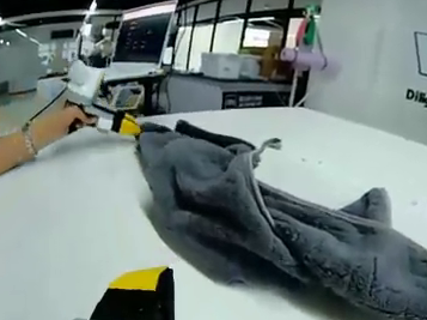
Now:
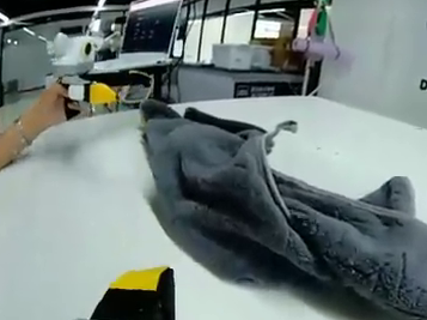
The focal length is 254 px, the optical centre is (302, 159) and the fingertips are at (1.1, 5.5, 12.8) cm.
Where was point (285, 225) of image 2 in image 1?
[270, 234]
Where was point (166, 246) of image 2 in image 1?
[162, 251]
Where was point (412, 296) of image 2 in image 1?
[381, 295]
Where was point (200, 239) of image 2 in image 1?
[195, 245]
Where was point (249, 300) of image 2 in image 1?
[240, 300]
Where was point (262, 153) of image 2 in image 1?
[249, 169]
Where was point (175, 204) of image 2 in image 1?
[171, 214]
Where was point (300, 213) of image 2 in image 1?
[284, 223]
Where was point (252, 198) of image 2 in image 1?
[242, 211]
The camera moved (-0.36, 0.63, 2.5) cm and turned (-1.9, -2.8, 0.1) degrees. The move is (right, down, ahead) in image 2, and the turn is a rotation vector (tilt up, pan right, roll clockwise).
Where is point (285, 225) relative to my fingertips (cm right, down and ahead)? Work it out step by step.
Same point in image 1: (270, 234)
Lens distortion: small
Without the rotation = (270, 234) rotated by (1.9, 2.8, -0.1) degrees = (283, 225)
Disparity in x = 283 - 285 = -2 px, too small to triangulate
Estimated depth: about 16.5 cm
Right of the camera = (x - centre x) * depth / focal length = (285 - 302) * 16.5 / 254 = -1.1 cm
Down from the camera = (y - centre y) * depth / focal length = (225 - 159) * 16.5 / 254 = 4.3 cm
Offset = (right, down, depth) - fingertips = (-1.1, 4.3, 16.5) - (1.1, 5.5, 12.8) = (-2.2, -1.2, 3.7) cm
If I closed now, would that point be between the fingertips? no
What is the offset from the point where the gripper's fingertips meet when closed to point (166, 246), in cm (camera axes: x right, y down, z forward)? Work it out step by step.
Same point in image 1: (162, 251)
Lens distortion: too large to triangulate
Estimated depth: about 19.0 cm
Right of the camera: about -11.9 cm
Down from the camera: about 7.6 cm
Offset = (right, down, depth) - fingertips = (-11.9, 7.6, 19.0) - (1.1, 5.5, 12.8) = (-13.0, 2.1, 6.2) cm
If I closed now, would that point be between the fingertips? no
